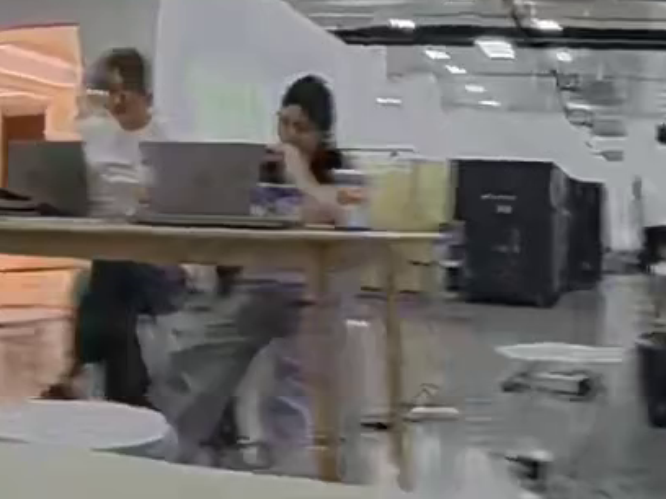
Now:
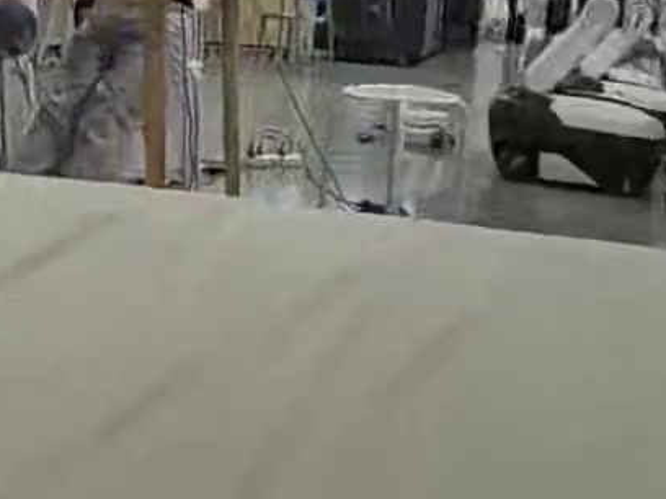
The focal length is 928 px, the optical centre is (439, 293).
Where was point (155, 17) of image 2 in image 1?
[321, 284]
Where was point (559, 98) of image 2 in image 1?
out of view
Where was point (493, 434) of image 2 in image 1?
out of view
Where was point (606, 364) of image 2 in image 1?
out of view
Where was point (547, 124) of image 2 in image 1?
out of view
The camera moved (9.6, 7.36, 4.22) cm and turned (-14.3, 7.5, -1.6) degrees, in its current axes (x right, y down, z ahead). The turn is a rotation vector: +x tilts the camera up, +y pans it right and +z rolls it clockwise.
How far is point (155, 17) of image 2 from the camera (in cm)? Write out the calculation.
In image 1: (321, 284)
Lens distortion: too large to triangulate
Depth by eye ≈ 169.9 cm
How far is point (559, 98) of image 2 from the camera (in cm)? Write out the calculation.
In image 1: out of view, so can't triangulate
Depth by eye ≈ 354.3 cm
